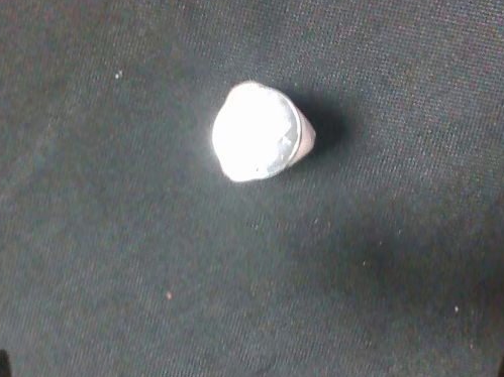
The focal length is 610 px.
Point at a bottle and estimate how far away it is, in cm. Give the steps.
Pixel: (256, 132)
Edges: (218, 163), (292, 103)
Size in pixels = √((292 - 218)² + (163 - 103)²) = 95 px
Actual size ≈ 3.7 cm
Distance from the camera = focal length · actual size / size in pixels = 610 · 3.7 / 95 = 23.8 cm
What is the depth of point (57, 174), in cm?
32.4
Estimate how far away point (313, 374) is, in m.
0.325
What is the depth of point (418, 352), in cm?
31.9
